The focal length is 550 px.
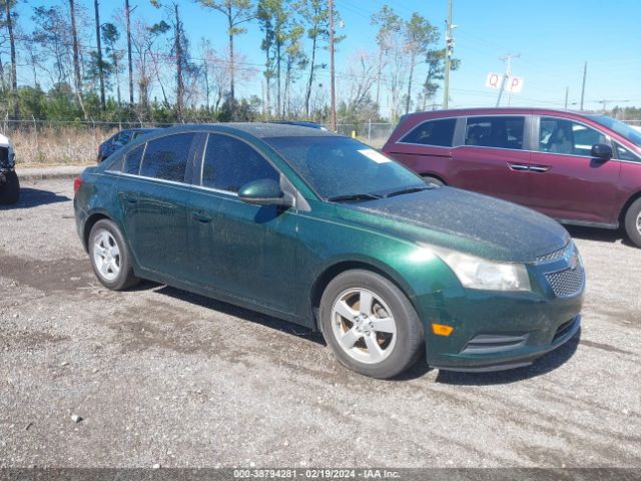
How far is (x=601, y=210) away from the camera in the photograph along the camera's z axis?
730 cm

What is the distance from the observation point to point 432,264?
323 centimetres

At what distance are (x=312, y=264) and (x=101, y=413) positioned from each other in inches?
61.2

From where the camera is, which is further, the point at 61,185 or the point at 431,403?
the point at 61,185

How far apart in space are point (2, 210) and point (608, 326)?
9692 mm

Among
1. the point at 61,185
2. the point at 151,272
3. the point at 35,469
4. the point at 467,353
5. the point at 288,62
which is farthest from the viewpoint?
the point at 288,62

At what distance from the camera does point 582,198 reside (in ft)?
24.1

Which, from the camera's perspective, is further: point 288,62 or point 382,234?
point 288,62

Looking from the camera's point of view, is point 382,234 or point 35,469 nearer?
point 35,469

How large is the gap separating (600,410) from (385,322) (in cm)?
132

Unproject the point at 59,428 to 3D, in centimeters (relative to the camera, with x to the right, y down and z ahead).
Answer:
(-142, 102, 300)

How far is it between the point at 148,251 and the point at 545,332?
128 inches

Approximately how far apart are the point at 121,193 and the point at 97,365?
5.88ft

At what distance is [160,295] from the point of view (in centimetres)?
527

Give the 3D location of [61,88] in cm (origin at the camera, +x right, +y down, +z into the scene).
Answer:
(-1909, -1119, 4056)

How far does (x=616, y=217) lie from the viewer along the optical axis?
23.9 feet

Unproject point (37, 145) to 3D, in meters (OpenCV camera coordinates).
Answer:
(-11.45, -3.83, 22.27)

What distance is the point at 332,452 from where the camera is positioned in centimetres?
277

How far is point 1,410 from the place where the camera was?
316 centimetres

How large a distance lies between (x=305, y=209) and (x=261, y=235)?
0.40 meters

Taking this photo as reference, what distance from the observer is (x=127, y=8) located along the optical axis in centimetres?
4056

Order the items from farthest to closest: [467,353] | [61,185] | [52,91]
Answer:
1. [52,91]
2. [61,185]
3. [467,353]

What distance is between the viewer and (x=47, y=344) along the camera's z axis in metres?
4.09
